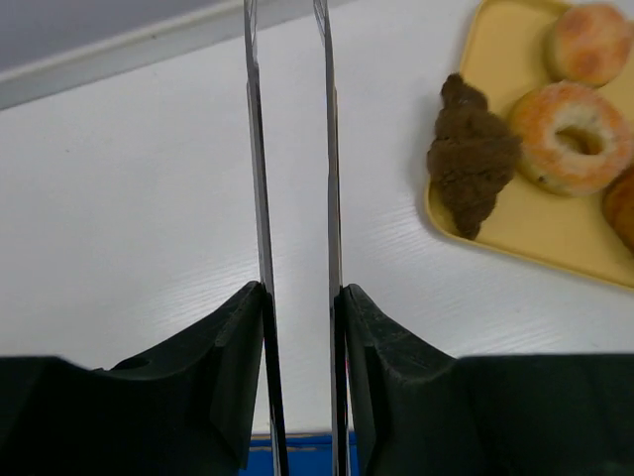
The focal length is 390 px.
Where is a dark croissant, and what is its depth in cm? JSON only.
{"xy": [473, 156], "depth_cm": 27.4}
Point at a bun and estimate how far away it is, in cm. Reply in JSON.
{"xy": [590, 44], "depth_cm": 29.3}
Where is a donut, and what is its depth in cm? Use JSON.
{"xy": [570, 137], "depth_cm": 30.7}
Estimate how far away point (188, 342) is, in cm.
8.7
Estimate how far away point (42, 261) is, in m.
0.319
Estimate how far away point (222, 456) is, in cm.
8.7
